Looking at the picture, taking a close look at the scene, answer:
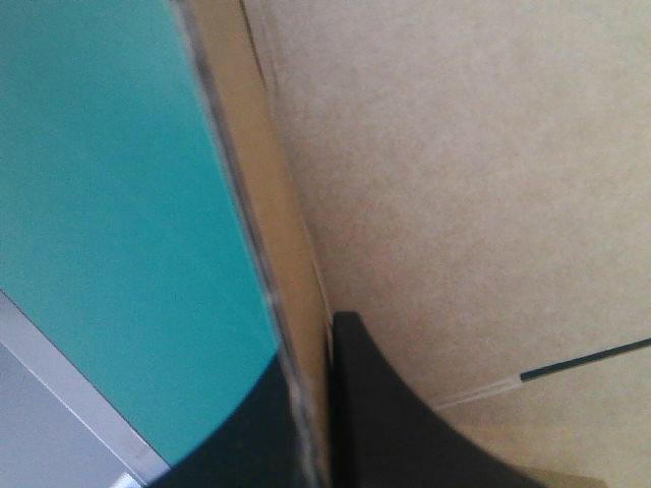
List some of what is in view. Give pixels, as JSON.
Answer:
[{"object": "box", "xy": [458, 203]}]

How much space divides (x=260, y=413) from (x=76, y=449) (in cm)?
49.9

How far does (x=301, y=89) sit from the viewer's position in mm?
237

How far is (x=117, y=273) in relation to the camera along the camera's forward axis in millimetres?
362

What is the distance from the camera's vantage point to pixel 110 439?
446 mm

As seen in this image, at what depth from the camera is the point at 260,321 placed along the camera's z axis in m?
0.315

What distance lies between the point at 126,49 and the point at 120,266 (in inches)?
6.01

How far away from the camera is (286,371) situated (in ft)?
0.294

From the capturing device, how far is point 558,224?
20.6cm

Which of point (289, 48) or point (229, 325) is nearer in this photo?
point (289, 48)

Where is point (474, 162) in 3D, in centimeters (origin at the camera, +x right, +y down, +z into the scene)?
(6.4, -2.4, 21.2)

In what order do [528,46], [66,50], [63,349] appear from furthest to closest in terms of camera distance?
[63,349] → [66,50] → [528,46]

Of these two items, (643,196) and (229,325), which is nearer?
(643,196)

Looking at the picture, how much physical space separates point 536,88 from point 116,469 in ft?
1.536

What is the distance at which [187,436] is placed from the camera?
0.397m

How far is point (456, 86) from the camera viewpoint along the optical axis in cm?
20.5

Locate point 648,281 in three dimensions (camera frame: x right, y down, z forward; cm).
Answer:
(12.9, 2.4, 20.0)

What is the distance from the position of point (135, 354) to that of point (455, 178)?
289mm
